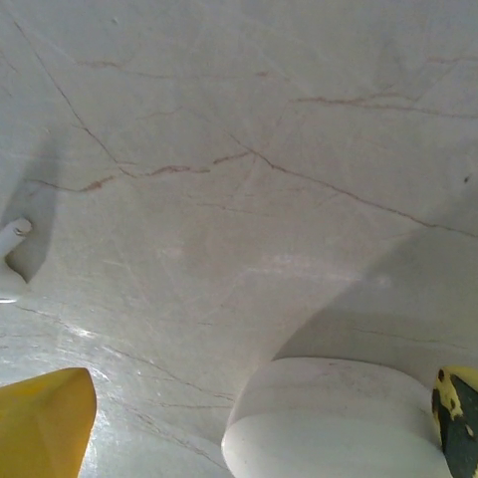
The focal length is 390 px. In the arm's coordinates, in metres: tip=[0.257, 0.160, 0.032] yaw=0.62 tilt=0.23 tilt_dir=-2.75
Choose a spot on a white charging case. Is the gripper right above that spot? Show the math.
White charging case: pixel (341, 418)
Where the gripper would land: (279, 329)
Offset right in the image ≈ 0.019 m
Offset up in the image ≈ -0.008 m
Image right, in the arm's axes = (cos(yaw), sin(yaw)) = (cos(0.62), sin(0.62)) = (0.814, 0.581)
Image up, in the arm's axes = (-sin(yaw), cos(yaw)) = (-0.581, 0.814)
Move = offset right * image right + offset up * image up = 0.019 * (0.814, 0.581) + (-0.008) * (-0.581, 0.814) = (0.020, 0.005) m
Goal = tip + move = (0.257, 0.160) + (0.020, 0.005) = (0.277, 0.165) m
Length of the move = sqrt(0.020^2 + 0.005^2) = 0.021 m
Lined up (within 0.02 m)? 0.021 >= 0.02, so no
